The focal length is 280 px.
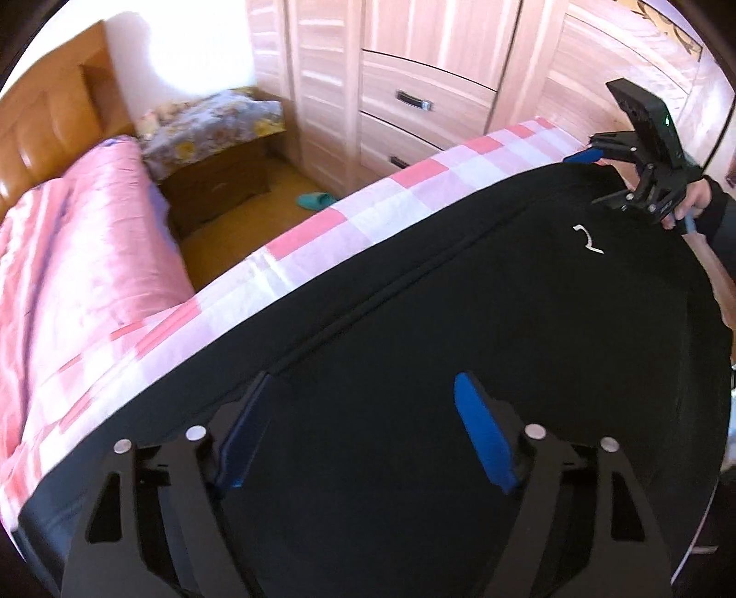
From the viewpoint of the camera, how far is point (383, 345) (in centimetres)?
14.8

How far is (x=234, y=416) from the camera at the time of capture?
83 millimetres

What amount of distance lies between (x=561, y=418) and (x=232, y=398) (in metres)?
0.19

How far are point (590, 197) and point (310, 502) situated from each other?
369mm

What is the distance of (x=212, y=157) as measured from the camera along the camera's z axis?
0.85 meters

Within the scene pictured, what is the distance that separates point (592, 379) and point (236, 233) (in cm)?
120.1

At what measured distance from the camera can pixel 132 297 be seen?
300 millimetres

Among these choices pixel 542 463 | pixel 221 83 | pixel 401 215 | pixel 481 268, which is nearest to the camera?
pixel 542 463

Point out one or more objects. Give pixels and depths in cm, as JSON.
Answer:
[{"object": "pink-and-white checked bed sheet", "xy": [368, 212], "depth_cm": 20.2}]

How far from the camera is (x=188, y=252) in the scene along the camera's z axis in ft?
3.29

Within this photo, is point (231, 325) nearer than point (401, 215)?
Yes

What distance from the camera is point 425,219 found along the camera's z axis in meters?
0.20

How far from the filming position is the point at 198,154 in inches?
31.33

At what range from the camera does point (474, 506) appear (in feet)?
0.35

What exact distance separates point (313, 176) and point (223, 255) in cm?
53.1

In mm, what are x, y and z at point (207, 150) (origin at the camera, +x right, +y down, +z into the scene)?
(-586, -564, 810)

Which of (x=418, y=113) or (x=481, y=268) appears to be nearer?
(x=481, y=268)

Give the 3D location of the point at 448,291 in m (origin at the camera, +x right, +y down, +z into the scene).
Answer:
(0.049, -0.007, 0.165)
